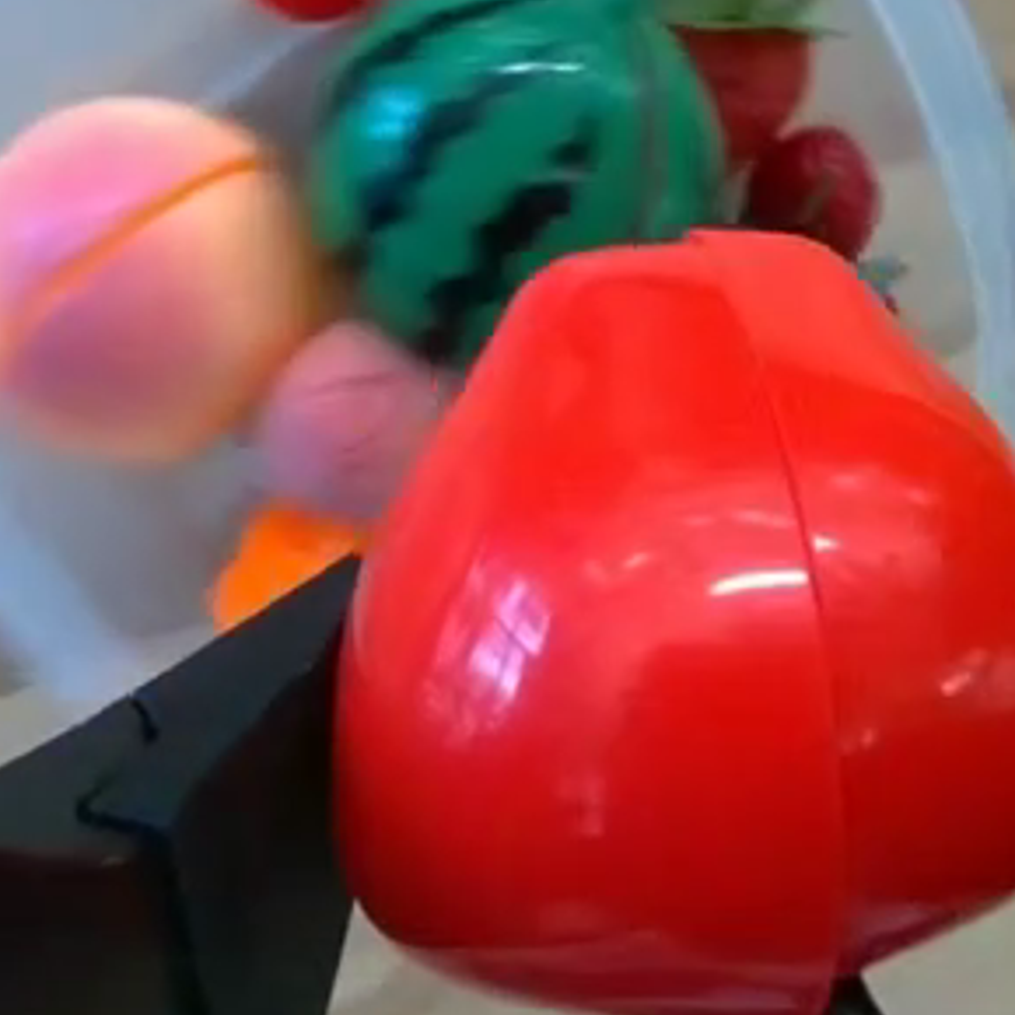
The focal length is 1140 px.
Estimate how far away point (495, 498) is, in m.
0.08
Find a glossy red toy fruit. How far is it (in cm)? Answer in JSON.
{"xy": [726, 722], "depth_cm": 6.7}
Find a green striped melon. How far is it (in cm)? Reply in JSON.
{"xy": [516, 148], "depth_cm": 15.7}
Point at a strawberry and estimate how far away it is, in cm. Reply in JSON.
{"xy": [810, 183], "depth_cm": 21.5}
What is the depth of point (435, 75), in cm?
15.8
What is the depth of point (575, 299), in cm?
9.1
